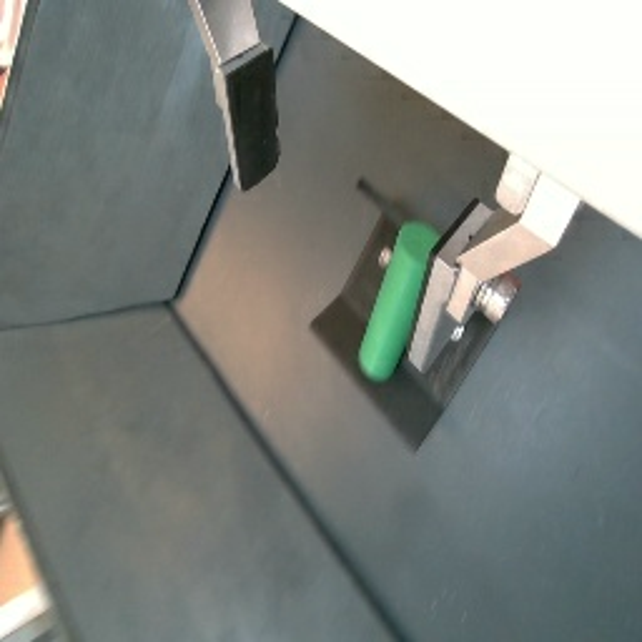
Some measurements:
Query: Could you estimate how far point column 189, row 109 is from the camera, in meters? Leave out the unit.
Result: 0.399
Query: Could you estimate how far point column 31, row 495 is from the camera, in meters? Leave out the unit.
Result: 0.375
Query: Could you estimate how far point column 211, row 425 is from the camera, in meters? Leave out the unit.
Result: 0.413
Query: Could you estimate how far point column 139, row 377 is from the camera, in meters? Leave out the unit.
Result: 0.432
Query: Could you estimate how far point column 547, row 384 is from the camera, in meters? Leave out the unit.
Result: 0.292
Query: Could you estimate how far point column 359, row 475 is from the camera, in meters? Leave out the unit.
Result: 0.364
